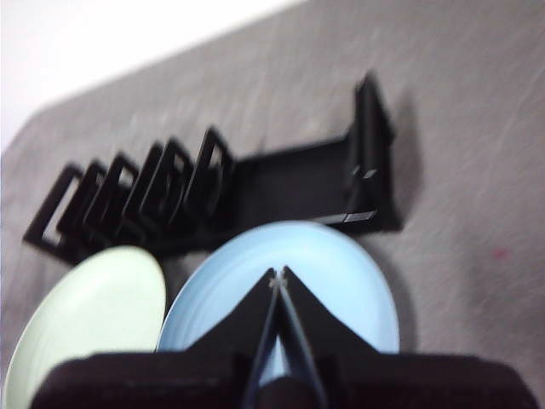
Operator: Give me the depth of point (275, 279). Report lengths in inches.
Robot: Around 4.7 in
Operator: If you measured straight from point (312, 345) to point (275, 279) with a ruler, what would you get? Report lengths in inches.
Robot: Around 1.6 in
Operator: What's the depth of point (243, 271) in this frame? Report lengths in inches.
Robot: Around 14.0 in
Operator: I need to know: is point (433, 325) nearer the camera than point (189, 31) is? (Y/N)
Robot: Y
